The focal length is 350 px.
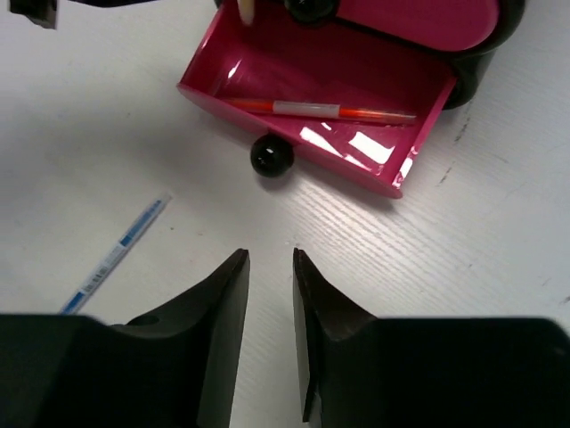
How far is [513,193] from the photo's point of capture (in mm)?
232

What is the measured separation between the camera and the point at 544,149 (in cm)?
23.3

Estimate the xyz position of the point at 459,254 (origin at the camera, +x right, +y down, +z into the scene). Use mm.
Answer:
(116, 23, 231)

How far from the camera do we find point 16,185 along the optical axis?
31.2 centimetres

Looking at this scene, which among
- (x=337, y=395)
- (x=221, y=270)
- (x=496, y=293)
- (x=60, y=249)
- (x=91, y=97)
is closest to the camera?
(x=337, y=395)

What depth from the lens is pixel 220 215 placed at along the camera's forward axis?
268 millimetres

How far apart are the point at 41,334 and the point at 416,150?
8.52 inches

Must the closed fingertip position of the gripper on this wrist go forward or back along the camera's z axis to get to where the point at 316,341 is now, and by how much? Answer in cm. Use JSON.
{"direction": "back", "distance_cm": 9.0}

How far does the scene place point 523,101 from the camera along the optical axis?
242 millimetres

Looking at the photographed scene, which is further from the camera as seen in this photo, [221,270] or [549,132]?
[549,132]

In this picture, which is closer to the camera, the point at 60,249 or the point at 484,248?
the point at 484,248

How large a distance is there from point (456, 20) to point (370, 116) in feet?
0.271

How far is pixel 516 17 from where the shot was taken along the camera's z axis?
0.155 metres

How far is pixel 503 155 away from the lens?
238mm

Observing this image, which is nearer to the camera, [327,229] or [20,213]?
[327,229]

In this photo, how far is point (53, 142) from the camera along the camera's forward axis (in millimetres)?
314

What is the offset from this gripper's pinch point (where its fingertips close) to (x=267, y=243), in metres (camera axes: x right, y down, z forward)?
(-0.007, 0.001, 0.108)

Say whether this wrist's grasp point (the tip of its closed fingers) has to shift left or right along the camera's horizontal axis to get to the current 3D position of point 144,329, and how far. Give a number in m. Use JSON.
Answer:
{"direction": "left", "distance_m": 0.020}

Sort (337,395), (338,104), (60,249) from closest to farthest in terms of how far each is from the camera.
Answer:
(337,395) < (338,104) < (60,249)

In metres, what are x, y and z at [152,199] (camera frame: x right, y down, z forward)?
(-0.108, -0.016, 0.283)

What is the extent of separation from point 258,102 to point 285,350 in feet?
0.593

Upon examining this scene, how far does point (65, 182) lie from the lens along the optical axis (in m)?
0.303

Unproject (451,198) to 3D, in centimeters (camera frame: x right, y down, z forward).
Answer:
(11.5, -1.4, 23.9)

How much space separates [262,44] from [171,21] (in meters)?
0.103

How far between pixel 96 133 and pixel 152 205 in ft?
0.301

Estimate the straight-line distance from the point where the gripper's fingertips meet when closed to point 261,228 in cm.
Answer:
11.2

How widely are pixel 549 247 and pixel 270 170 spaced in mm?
188
